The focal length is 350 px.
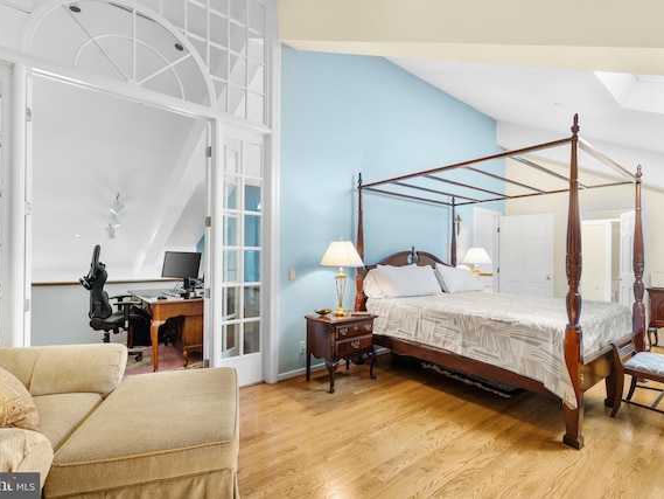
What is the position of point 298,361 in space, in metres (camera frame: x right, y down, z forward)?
(-0.33, 1.10, 3.45)

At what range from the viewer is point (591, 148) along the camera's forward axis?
2.44 m

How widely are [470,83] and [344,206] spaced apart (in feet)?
8.06

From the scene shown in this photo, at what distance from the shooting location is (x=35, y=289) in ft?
14.3

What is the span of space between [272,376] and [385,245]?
2066 mm

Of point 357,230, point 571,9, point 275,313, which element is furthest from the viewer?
point 357,230

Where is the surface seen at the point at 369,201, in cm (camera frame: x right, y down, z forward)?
(44, -57, 414)

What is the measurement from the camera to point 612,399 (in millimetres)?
2724

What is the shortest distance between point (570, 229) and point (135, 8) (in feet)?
11.3

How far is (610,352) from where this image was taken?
8.59 feet

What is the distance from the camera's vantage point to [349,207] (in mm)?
3910

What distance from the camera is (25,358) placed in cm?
182

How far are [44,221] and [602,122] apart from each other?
6.90 meters

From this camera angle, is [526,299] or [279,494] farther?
[526,299]

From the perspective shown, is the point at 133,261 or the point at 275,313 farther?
the point at 133,261

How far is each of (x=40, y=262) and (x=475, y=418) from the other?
558 cm

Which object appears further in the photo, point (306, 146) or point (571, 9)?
point (306, 146)

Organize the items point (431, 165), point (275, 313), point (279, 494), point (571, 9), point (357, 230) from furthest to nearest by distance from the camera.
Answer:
point (431, 165) > point (357, 230) > point (275, 313) > point (571, 9) > point (279, 494)

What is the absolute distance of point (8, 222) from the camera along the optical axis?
2072mm

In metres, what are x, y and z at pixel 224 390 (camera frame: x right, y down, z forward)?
(-0.54, 0.72, 1.77)

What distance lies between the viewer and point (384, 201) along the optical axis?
4.35m

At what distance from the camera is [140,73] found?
2.87 m

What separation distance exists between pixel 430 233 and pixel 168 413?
163 inches
